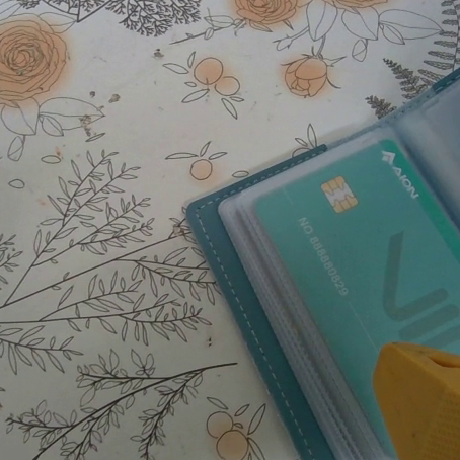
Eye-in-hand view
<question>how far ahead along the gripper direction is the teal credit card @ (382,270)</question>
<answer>about 3.9 cm</answer>
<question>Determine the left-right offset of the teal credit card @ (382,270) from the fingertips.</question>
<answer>6.5 cm to the right</answer>
